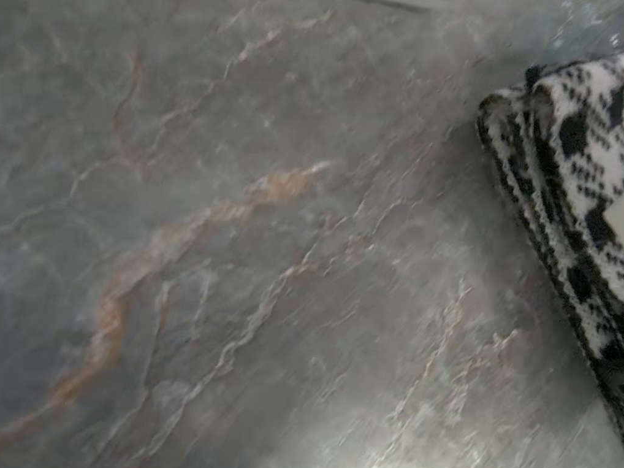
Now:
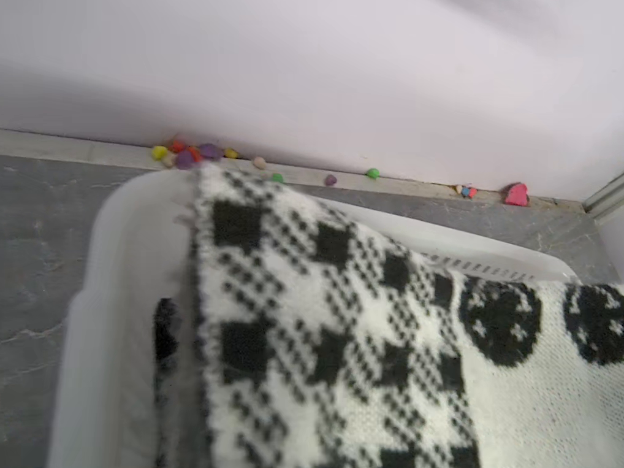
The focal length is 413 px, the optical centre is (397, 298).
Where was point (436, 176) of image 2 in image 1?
out of view
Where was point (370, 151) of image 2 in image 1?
out of view
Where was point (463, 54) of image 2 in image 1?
out of view
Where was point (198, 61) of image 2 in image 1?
out of view
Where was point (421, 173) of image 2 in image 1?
out of view
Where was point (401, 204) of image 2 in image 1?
out of view
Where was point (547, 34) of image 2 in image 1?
out of view
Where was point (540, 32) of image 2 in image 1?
out of view
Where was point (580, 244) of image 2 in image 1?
out of view
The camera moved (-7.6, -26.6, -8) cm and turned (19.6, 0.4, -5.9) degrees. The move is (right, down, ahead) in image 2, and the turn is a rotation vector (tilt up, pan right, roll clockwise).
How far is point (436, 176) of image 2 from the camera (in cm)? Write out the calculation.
Match in image 1: out of view, so can't triangulate
Depth by eye: about 48.7 cm
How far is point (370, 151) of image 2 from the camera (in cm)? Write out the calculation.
Match in image 1: out of view, so can't triangulate
Depth by eye: about 41.0 cm
